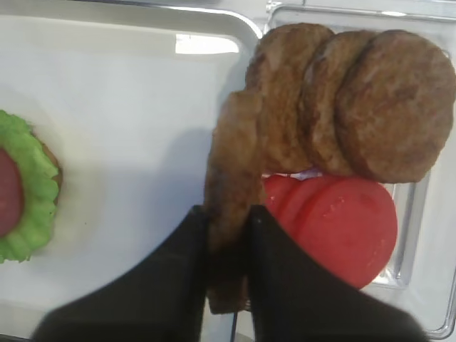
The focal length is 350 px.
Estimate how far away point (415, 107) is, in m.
0.211
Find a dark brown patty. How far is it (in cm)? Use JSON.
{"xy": [330, 64], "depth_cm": 19.5}
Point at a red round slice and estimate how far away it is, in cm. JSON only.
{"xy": [347, 224], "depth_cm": 23.1}
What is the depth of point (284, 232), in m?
0.097
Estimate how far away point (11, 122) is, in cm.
24.3
